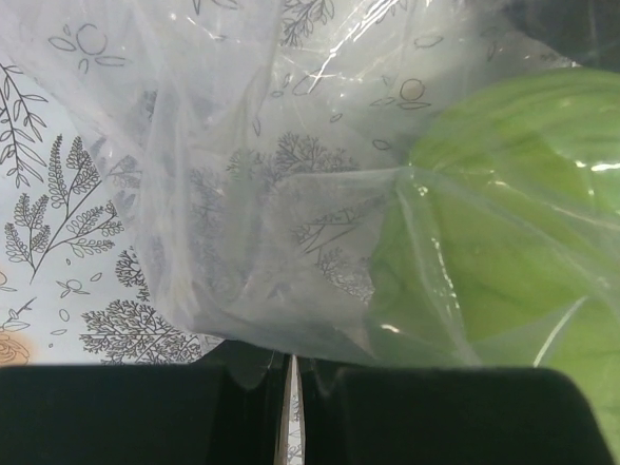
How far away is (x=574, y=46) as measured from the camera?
126 millimetres

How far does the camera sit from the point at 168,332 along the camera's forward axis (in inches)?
7.25

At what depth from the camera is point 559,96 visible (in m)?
0.13

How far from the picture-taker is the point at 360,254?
166 mm

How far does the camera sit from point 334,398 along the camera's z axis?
39 mm

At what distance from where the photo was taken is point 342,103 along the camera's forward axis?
0.13 m

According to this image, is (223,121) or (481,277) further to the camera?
(481,277)

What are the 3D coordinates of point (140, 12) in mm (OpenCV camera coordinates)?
(-46, -60, 112)

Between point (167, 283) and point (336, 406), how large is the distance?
0.14m

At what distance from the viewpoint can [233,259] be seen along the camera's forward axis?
16.3 centimetres

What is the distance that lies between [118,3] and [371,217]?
10.3 centimetres

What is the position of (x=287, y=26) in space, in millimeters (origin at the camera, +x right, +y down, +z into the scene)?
(-6, -57, 117)

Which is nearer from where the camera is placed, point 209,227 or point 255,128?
point 255,128

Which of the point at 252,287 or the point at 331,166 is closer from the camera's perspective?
the point at 331,166

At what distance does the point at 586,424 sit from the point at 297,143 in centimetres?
11.7

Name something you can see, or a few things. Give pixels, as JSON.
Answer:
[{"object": "clear crinkly plastic zip-top bag", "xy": [264, 197]}]

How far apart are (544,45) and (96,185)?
149mm

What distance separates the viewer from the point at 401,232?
158mm
